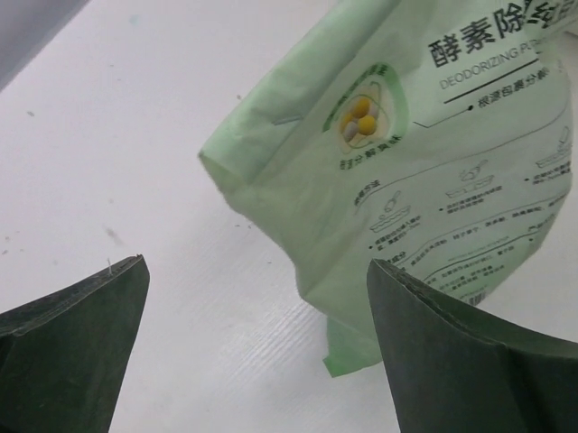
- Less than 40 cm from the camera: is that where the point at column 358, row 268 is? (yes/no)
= Yes
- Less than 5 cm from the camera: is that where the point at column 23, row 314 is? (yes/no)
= No
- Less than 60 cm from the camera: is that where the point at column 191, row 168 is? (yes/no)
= Yes
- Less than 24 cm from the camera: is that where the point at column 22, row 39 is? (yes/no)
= No
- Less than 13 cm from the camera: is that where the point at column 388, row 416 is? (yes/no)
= No
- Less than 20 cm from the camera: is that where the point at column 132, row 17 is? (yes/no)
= No
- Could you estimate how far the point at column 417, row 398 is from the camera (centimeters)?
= 10.0
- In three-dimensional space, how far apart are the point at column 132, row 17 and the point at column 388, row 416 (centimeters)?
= 50.3
